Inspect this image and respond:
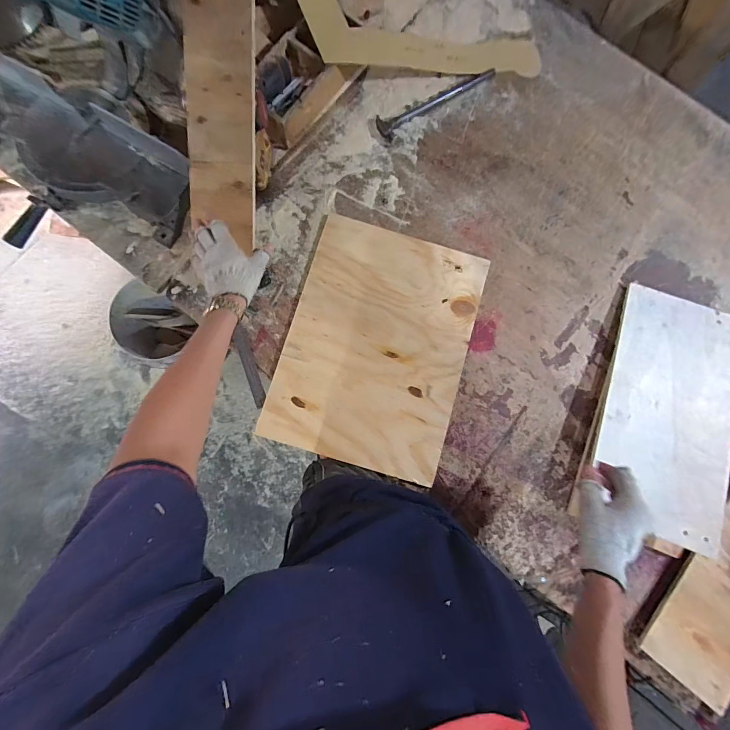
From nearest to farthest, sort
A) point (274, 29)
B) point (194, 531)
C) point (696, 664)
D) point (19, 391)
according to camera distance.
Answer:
point (194, 531) < point (696, 664) < point (274, 29) < point (19, 391)

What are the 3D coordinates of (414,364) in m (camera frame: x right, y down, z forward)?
(0.096, -0.001, 0.674)

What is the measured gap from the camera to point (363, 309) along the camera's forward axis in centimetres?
68.2

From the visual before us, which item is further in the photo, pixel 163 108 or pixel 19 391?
pixel 19 391

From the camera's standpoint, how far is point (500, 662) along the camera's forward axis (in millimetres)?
241

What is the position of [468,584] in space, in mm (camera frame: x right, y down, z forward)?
(97, 206, 330)

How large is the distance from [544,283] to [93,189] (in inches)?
34.82

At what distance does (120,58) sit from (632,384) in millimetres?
1087

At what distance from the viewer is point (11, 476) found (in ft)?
4.060

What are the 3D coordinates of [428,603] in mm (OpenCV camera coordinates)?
(52, 195, 286)

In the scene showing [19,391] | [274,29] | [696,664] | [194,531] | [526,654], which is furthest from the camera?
[19,391]

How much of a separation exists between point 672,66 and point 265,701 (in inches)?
72.48

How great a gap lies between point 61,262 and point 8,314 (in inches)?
10.51

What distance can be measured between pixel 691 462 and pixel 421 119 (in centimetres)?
82.9

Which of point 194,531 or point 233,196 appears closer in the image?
point 194,531

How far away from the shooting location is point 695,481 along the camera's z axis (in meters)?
0.587

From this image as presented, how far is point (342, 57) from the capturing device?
0.734 metres

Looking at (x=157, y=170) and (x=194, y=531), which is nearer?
(x=194, y=531)

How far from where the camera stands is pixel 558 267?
2.368 ft

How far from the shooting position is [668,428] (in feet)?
2.034

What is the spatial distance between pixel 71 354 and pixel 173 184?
1008mm

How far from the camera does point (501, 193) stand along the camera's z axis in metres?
0.739

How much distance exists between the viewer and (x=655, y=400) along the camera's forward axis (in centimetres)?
63.3
